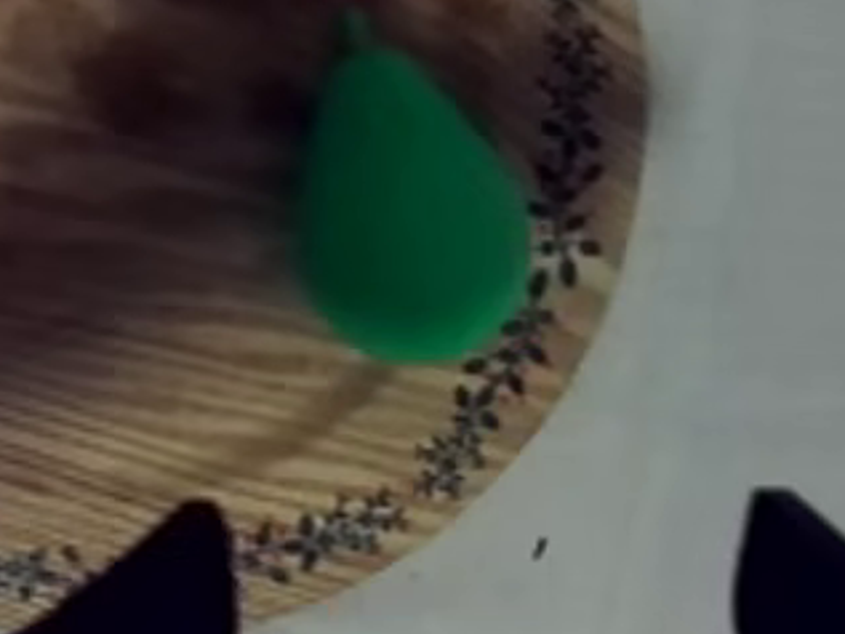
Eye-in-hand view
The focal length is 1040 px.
- width across the pear at (414, 214) (meters): 0.054
- distance from camera to the pear at (414, 214) (meters): 0.244
